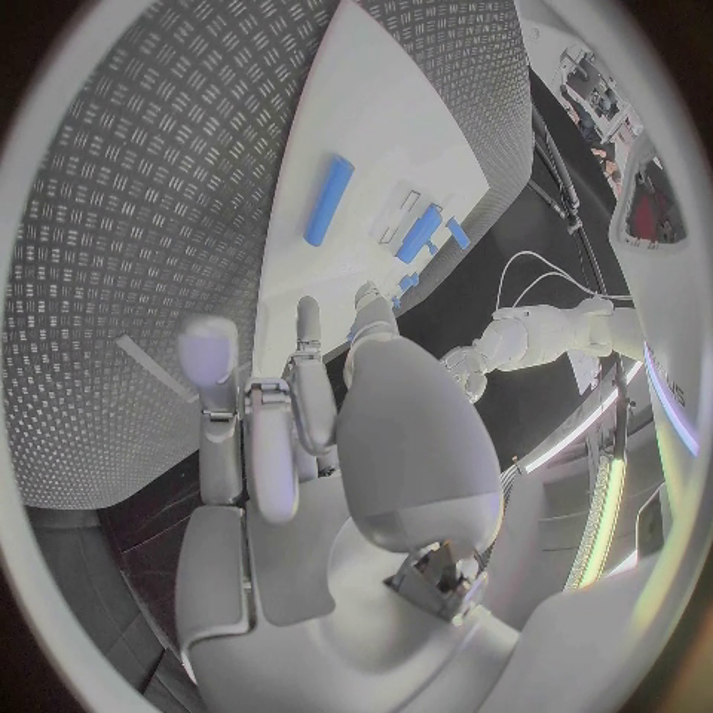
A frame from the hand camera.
### Quick sanity check: the point at (416, 198) more than 8.7 cm out from the camera?
1: No
2: Yes
2

### How far from the camera would you say the point at (321, 158) is?
1: 9.5 cm
2: 16.8 cm
1

### Is the point at (495, 425) more in the foreground than the point at (480, 181)?
1: Yes
2: No
2

### the camera and the point at (257, 228) less than 30 cm apart?
1: Yes
2: No
1

### Depth comparison between the point at (262, 173) and the point at (450, 208): which is farther?
1: the point at (450, 208)
2: the point at (262, 173)
1

